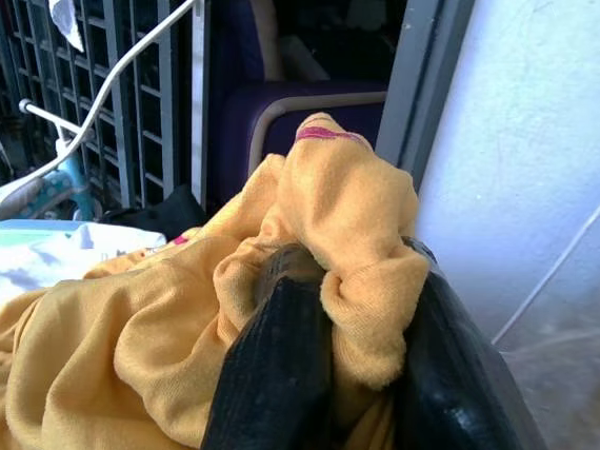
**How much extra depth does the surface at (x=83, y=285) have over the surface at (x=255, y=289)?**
3.7 centimeters.

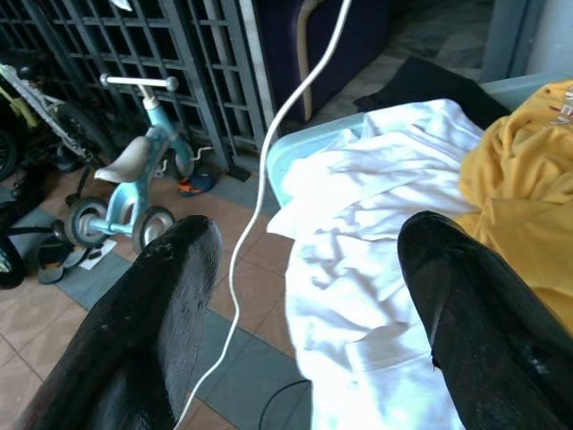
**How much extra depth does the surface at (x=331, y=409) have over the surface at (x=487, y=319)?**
15.5 centimeters.

